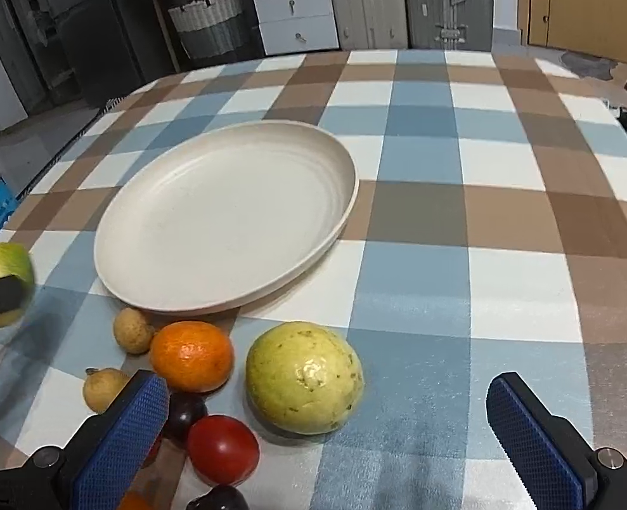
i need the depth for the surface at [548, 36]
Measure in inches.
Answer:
Depth: 70.1 in.
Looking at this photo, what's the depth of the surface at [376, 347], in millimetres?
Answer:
Its depth is about 194 mm.
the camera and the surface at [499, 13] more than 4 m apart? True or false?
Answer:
False
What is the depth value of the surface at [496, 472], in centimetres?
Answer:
Roughly 13.9 cm from the viewpoint.
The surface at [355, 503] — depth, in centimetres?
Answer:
Roughly 14.2 cm from the viewpoint.
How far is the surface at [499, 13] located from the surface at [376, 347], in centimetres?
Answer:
approx 242.7 cm
